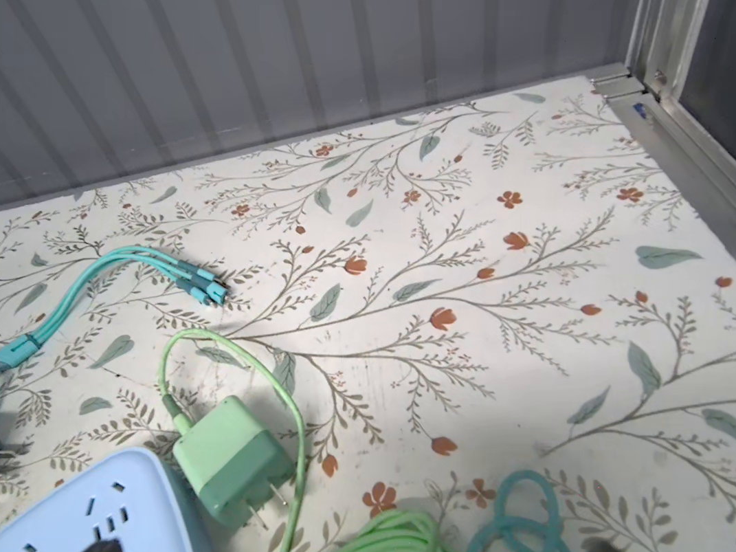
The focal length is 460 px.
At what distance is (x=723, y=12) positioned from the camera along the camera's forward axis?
37.5cm

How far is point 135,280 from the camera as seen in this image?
354 mm

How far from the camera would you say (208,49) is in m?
0.429

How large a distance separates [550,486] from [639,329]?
0.342ft

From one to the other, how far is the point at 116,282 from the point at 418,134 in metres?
0.274

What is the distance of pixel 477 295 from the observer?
28.2cm

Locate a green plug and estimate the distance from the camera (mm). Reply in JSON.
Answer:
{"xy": [230, 458], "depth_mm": 211}

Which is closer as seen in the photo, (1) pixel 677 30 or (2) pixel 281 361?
(2) pixel 281 361

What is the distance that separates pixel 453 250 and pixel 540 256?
54 millimetres

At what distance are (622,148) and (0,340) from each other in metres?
0.478

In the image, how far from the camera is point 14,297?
0.369 meters

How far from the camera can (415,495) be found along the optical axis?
0.692 ft

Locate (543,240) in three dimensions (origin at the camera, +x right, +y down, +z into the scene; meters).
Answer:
(0.111, -0.020, 0.301)

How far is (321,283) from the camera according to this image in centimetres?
31.4

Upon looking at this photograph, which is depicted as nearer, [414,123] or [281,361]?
[281,361]

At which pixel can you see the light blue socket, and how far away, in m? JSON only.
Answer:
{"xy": [158, 544], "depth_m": 0.186}

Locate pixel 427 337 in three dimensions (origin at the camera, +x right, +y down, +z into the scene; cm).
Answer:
(3.4, 3.4, 26.8)

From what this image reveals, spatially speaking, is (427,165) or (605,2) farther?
(605,2)

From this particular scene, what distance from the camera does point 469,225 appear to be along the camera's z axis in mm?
323
